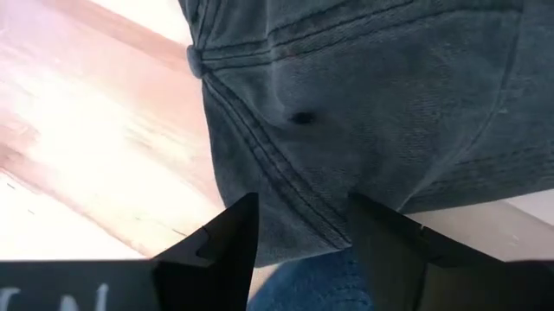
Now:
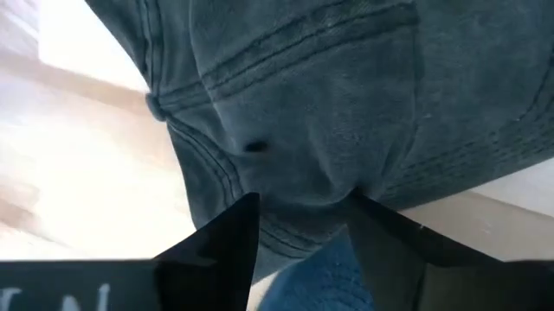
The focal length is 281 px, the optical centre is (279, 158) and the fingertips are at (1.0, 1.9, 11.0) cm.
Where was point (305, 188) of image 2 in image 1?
[358, 167]
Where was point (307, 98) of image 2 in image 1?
[389, 68]
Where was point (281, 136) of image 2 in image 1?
[337, 109]
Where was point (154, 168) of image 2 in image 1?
[174, 127]
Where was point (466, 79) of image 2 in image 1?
[549, 80]
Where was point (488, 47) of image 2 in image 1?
out of view
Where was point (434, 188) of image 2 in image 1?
[472, 191]
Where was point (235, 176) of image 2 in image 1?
[271, 147]
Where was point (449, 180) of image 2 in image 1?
[491, 185]
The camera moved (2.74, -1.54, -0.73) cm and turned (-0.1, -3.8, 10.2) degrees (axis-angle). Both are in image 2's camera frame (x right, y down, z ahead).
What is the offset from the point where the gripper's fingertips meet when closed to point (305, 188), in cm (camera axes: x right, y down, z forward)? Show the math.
Match in image 1: (358, 167)
Lens distortion: small
Without the rotation = (358, 167) rotated by (0.1, 3.8, -10.2) degrees = (379, 151)
Parallax in x = 379 - 305 = 74 px
Pixels from centre = 379 - 279 = 100 px
Depth = (focal length × move right - pixels from centre × move ahead) / parallax = (281 × 2.74 - 100 × (-0.73)) / 74 = (769.94 - (-73)) / 74 = 842.94 / 74 = 11.4 cm
Right of the camera = (x - centre x) × depth / focal length = (305 - 279) × 11.4 / 281 = 1.1 cm
Down from the camera = (y - centre y) × depth / focal length = (188 - 158) × 11.4 / 281 = 1.2 cm
From the fingertips = (right, down, depth) - fingertips = (1.1, 1.2, 11.4) - (1.0, 1.9, 11.0) = (0.1, -0.7, 0.4) cm
Is that point where the fingertips would close? maybe
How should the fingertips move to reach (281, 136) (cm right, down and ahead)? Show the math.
Match in image 1: (337, 109)
Lens distortion: small
Without the rotation = (337, 109) rotated by (0.1, 3.8, -10.2) degrees = (347, 96)
Parallax in x = 347 - 281 = 66 px
Pixels from centre = 347 - 279 = 68 px
Depth = (focal length × move right - pixels from centre × move ahead) / parallax = (281 × 2.74 - 68 × (-0.73)) / 66 = (769.94 - (-49.64)) / 66 = 819.58 / 66 = 12.4 cm
Right of the camera = (x - centre x) × depth / focal length = (281 - 279) × 12.4 / 281 = 0.1 cm
Down from the camera = (y - centre y) × depth / focal length = (136 - 158) × 12.4 / 281 = -1.0 cm
From the fingertips = (right, down, depth) - fingertips = (0.1, -1.0, 12.4) - (1.0, 1.9, 11.0) = (-0.9, -2.9, 1.4) cm
Is that point where the fingertips would close? no
